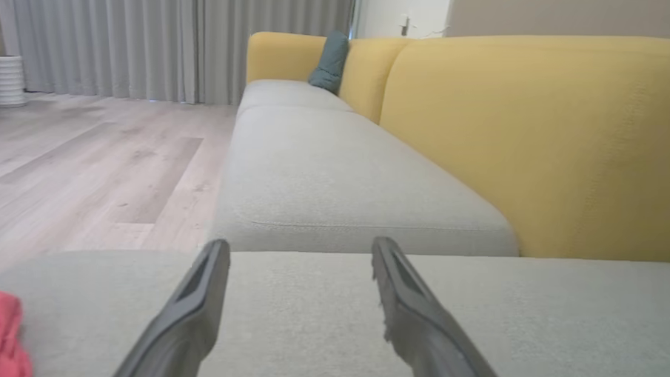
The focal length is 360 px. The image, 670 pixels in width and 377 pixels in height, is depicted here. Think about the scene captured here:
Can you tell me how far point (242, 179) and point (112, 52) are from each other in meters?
3.372

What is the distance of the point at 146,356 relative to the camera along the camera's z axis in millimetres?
62

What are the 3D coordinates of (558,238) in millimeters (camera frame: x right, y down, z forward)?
(401, 92, 680)

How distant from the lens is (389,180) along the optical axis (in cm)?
75.2

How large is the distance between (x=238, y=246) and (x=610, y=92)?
0.646 meters

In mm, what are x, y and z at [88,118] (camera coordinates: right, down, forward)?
(-1770, -514, 2460)

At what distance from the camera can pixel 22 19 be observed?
2.988m

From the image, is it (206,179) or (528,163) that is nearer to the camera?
(528,163)

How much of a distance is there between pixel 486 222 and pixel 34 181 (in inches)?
65.99

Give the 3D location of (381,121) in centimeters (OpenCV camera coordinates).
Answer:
(19.8, -29.0, 162.9)

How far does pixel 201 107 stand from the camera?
10.844 feet

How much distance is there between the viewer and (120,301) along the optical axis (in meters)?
0.307

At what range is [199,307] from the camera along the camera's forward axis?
7.4cm

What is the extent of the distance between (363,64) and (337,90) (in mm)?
486

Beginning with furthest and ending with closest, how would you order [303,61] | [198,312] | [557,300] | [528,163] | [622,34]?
[303,61], [622,34], [528,163], [557,300], [198,312]

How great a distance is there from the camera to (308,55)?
2.719 meters

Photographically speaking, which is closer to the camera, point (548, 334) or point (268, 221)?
point (548, 334)

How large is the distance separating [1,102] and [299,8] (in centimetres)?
258.9

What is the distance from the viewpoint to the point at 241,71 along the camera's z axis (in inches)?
139.57

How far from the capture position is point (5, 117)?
224.3cm

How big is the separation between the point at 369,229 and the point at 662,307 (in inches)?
14.64

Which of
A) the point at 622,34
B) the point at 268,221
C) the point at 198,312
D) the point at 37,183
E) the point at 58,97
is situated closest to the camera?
the point at 198,312

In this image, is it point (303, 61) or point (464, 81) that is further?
point (303, 61)
